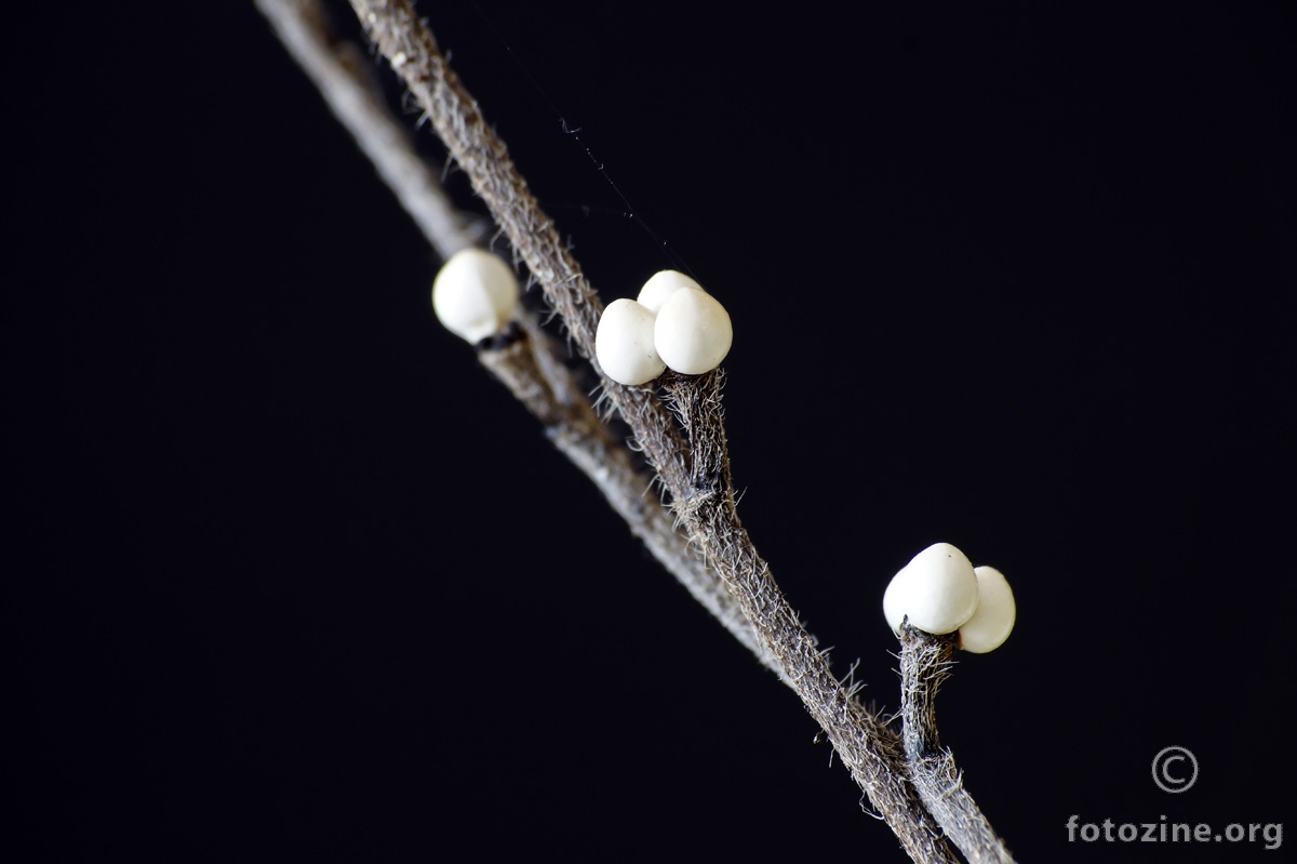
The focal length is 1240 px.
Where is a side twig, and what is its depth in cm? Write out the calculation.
Pixel: (932, 755)
Endpoints: (906, 625), (973, 862)
Size in the image = √((973 - 906)² + (862 - 625)²) = 246 px
Actual size ≈ 1.0 cm
Distance from the camera = focal length × actual size / size in the image = 1240 × 1.0 / 246 = 5.0 cm
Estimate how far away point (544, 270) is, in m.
0.05
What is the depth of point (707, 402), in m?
0.05
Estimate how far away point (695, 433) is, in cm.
4.9
